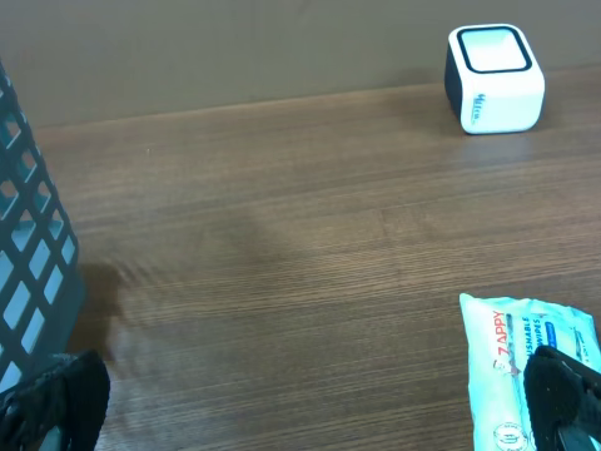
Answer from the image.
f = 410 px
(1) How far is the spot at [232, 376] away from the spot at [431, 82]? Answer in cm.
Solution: 50.1 centimeters
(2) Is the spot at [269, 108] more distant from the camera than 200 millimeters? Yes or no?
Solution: yes
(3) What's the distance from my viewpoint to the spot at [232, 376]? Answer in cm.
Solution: 25.9 centimeters
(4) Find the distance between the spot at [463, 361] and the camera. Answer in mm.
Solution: 248 millimeters
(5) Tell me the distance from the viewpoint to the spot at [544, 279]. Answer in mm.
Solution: 289 millimeters
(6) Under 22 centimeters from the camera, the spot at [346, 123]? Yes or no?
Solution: no
